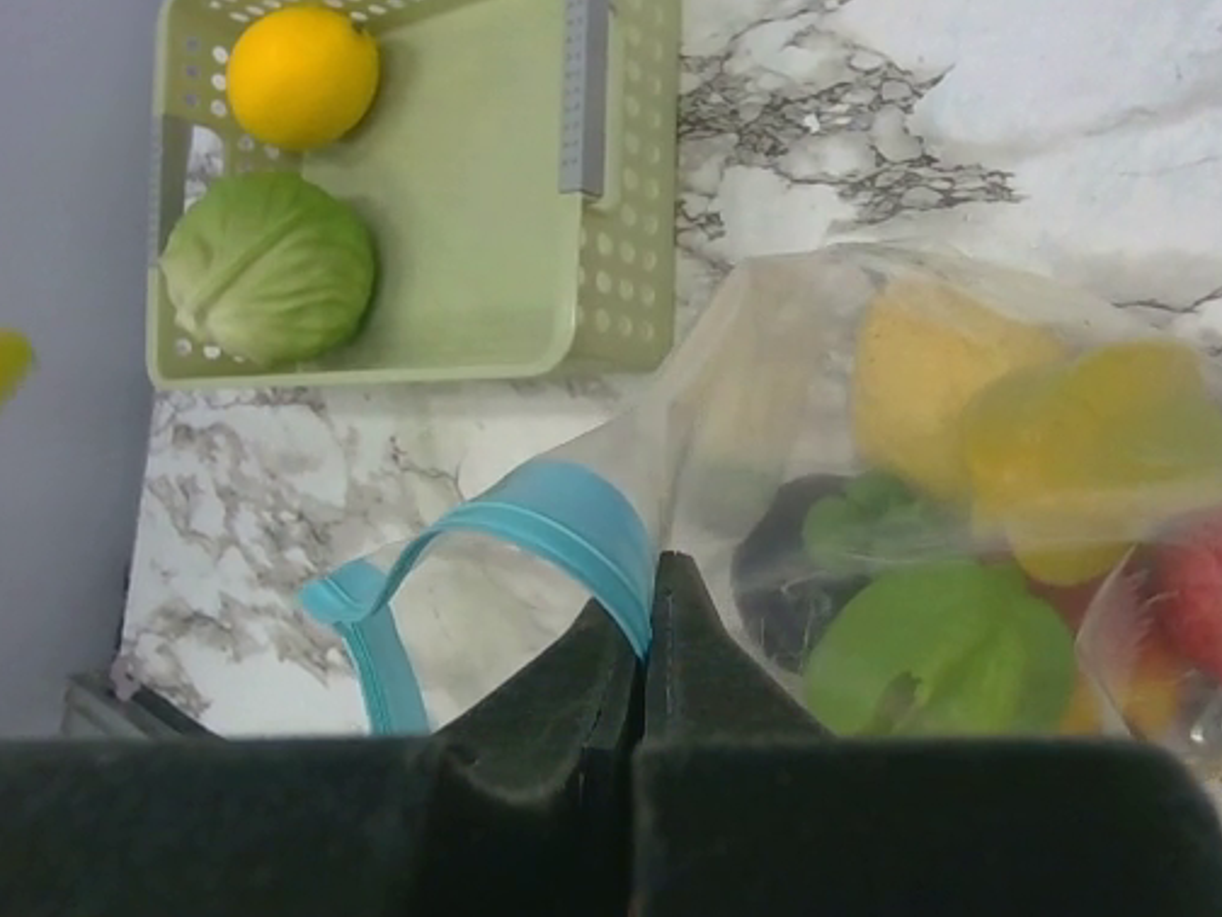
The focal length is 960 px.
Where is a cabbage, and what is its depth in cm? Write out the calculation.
Pixel: (267, 260)
Endpoints: (233, 353), (306, 182)
Apparent size = sqrt((306 - 233)^2 + (353 - 182)^2) = 186 px
True size: about 9.3 cm
Depth = focal length * true size / apparent size = 960 * 9.3 / 186 = 48.0 cm
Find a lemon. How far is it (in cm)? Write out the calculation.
Pixel: (299, 66)
Endpoints: (229, 78), (377, 78)
Apparent size = 377 - 229 = 148 px
True size: about 7.2 cm
Depth = focal length * true size / apparent size = 960 * 7.2 / 148 = 46.7 cm
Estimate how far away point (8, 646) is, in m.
0.66
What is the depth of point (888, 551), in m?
0.26
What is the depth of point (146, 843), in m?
0.03
